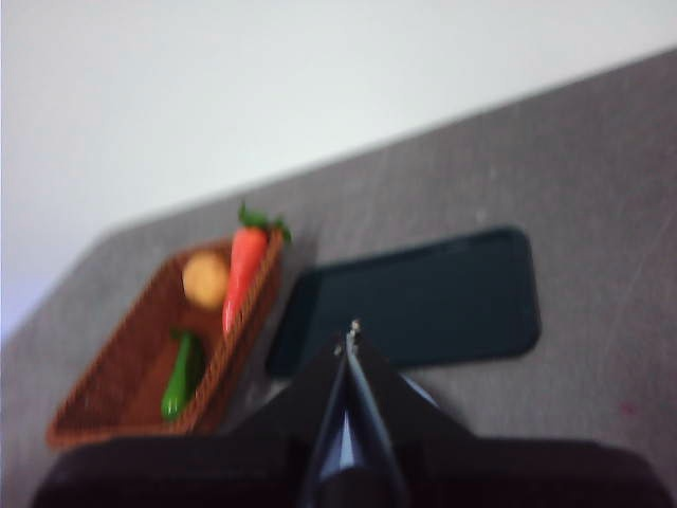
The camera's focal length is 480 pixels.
Question: how far is it the pepper seen at (182,375) to the black tray seen at (423,302)
A rough figure will do. Say it as you would aloud.
Answer: twenty-five centimetres

Question: Find the distance between point (309,105) and the camera. A rough figure will do. Say it as you would aloud.
Answer: seventy-six centimetres

Question: Which one's further back, the black tray seen at (423,302) or point (69,120)?
Answer: point (69,120)

Question: Point (273,180) and point (222,44): which is further from the camera?
Answer: point (273,180)

Question: distance point (26,105) and point (222,44)
A rough figure will do. Say it as you would aloud.
Answer: forty-one centimetres

